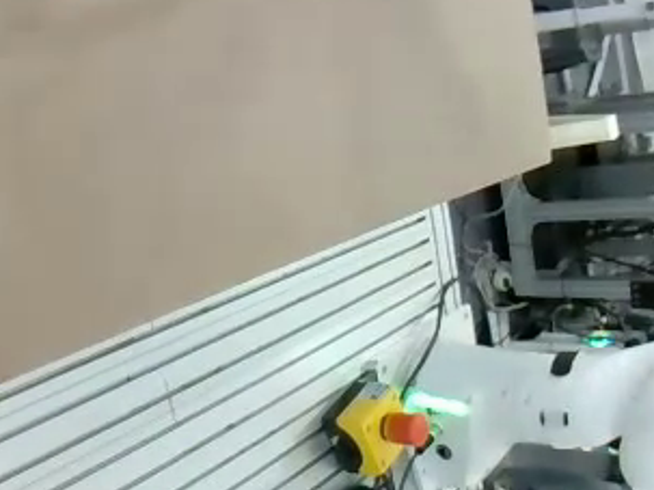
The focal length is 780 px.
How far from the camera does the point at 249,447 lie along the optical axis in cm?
76.1

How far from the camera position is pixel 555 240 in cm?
281.3

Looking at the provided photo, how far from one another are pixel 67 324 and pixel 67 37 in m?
0.17

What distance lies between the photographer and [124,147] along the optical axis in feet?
1.59

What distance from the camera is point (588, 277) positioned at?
2.72 meters

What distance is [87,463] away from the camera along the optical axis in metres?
0.61

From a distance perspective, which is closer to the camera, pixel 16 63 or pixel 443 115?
pixel 16 63

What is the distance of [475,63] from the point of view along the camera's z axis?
2.821 ft

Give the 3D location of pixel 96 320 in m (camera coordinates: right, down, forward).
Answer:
(-0.141, 0.045, 0.464)

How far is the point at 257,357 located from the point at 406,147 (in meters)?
0.25

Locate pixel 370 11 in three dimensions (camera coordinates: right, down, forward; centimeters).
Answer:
(4.2, -21.5, 70.2)

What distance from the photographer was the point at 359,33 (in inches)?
27.04

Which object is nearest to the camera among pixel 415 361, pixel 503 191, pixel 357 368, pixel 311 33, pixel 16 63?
pixel 16 63

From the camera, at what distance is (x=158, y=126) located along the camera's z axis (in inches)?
19.90

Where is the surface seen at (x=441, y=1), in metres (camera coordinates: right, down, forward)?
(0.123, -0.259, 0.804)

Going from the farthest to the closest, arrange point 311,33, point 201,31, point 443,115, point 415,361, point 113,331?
point 415,361
point 443,115
point 311,33
point 201,31
point 113,331

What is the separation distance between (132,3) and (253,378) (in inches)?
16.14

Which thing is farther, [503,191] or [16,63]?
[503,191]

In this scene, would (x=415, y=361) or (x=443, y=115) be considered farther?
(x=415, y=361)

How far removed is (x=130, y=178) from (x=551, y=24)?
7.788 ft

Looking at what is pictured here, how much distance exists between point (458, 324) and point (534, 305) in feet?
6.51

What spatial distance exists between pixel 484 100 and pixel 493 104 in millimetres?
18

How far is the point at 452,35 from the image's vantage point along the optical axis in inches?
32.30
